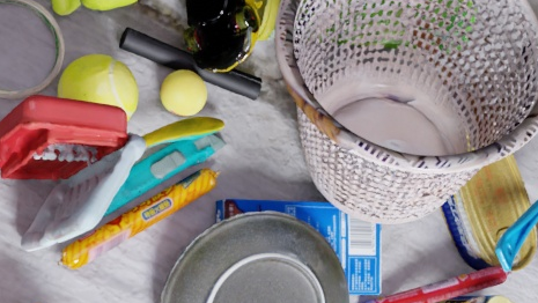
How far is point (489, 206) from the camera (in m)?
1.010
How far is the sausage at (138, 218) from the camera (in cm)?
90.8
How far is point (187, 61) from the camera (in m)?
0.926
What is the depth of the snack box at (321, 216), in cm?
96.3
